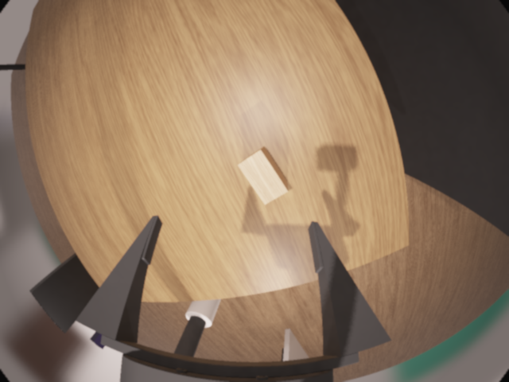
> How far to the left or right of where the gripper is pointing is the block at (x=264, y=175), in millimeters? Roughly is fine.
Right: 29 mm
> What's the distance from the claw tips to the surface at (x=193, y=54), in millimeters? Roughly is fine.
338 mm
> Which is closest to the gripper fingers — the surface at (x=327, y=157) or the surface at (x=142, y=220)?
The surface at (x=327, y=157)
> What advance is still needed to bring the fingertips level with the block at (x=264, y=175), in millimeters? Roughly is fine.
148 mm
